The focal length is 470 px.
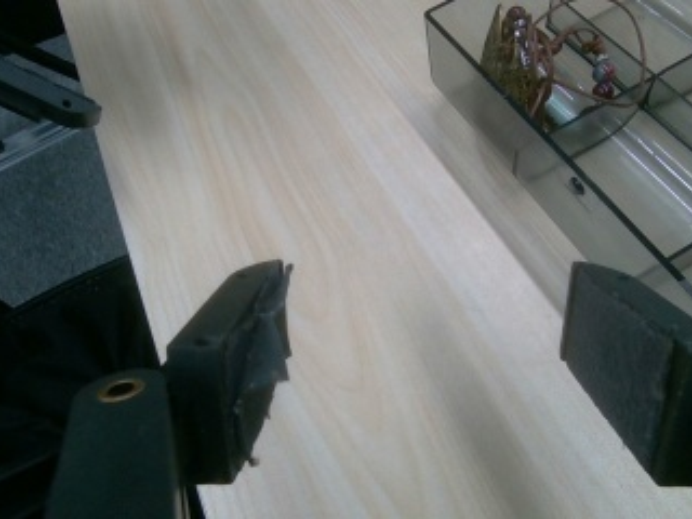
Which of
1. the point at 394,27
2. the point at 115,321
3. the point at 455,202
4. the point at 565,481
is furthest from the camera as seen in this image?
the point at 115,321

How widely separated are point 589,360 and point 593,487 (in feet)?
0.241

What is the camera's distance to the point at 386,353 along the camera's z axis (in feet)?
0.548

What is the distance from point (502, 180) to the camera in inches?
7.33

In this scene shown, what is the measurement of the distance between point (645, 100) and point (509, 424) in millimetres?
131

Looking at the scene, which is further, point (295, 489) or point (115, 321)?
point (115, 321)

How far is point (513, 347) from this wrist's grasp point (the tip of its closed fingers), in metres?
0.065

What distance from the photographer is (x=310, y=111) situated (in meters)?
0.226

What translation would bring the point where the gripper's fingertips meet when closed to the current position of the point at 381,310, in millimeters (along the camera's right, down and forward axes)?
(-4, 12, 63)

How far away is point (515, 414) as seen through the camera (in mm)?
148

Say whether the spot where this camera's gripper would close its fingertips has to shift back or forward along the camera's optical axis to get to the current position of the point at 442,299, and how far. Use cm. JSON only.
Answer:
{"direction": "forward", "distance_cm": 5.9}

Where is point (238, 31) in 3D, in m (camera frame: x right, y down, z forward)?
(-0.059, -0.126, 0.264)

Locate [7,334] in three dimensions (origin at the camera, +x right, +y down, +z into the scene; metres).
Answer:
(-0.218, 0.048, 0.320)

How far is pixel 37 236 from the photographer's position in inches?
43.66

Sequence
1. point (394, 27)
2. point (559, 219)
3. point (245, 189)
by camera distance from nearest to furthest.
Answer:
point (559, 219) < point (245, 189) < point (394, 27)

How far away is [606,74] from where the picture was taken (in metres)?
0.174

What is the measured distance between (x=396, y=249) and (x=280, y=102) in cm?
10.2

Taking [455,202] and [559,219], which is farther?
[455,202]

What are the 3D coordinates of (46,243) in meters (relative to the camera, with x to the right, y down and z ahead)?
(-0.664, -0.036, 1.095)

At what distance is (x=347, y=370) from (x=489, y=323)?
0.053 meters

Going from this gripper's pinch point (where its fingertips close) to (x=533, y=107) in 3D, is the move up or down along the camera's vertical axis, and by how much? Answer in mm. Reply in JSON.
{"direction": "up", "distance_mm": 58}

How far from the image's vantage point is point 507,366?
15.5 centimetres

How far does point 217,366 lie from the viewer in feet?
0.222

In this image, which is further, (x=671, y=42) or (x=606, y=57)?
(x=671, y=42)

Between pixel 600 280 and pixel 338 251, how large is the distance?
0.117m

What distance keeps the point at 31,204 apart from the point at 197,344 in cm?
131.0

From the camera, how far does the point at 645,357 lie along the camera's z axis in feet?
0.229
